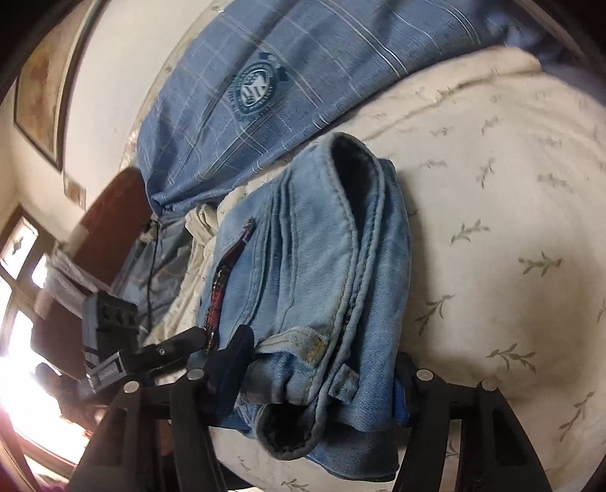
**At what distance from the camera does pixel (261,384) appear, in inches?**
4 inches

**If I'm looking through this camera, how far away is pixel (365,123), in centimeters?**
27 centimeters

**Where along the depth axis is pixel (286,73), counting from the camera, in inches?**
13 inches

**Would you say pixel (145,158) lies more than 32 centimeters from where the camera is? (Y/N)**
Y

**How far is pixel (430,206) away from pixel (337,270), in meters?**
0.09 meters

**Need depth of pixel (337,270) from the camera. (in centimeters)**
11 centimeters

